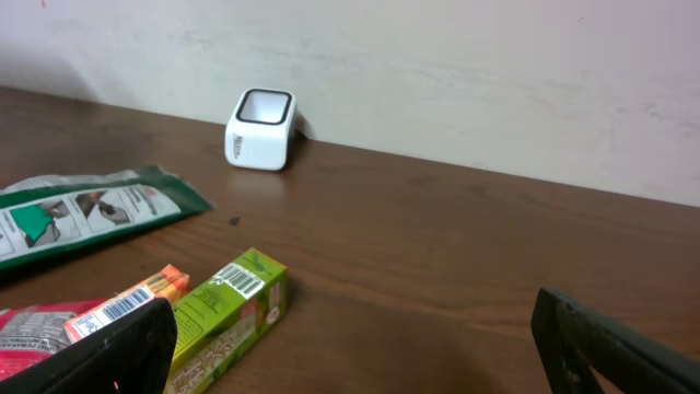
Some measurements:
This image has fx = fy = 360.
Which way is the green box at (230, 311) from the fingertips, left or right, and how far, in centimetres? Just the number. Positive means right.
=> -7.5
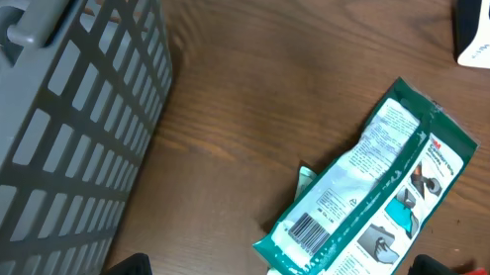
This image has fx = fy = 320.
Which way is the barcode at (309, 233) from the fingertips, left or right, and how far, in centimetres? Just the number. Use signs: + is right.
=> +3.3
